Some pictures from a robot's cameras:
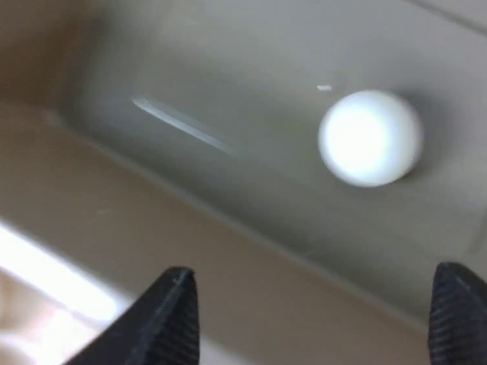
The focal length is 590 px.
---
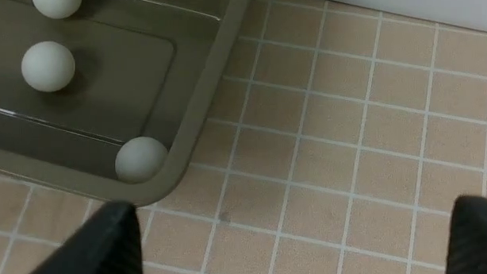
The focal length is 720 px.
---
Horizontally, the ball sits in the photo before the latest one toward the right.
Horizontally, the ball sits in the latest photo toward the left.
